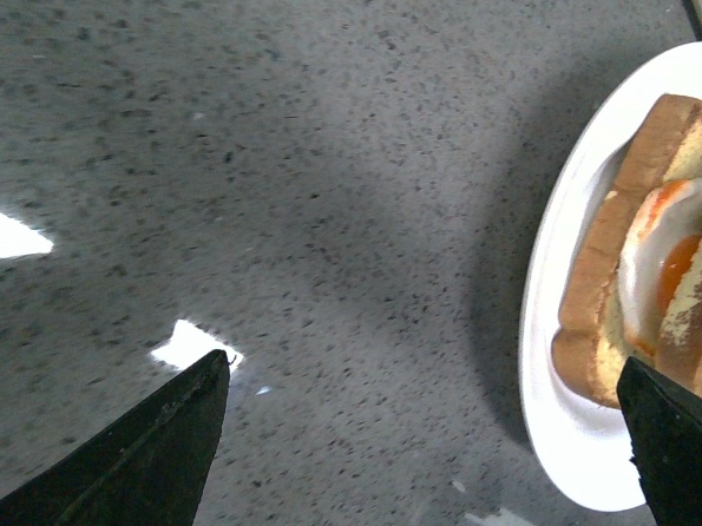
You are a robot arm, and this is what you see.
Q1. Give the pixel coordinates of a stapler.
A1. No stapler in this image

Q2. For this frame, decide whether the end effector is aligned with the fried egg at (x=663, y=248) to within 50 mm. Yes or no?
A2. No

